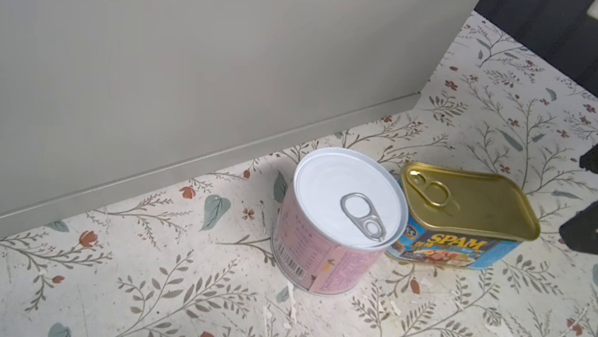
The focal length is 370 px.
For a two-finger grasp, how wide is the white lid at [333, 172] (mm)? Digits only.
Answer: 73
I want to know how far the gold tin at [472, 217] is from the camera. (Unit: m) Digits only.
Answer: 0.259
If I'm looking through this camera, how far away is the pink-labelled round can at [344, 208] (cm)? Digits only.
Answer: 22.5
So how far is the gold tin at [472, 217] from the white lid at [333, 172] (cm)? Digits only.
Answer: 10.7
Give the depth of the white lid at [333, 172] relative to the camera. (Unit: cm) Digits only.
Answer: 24.3
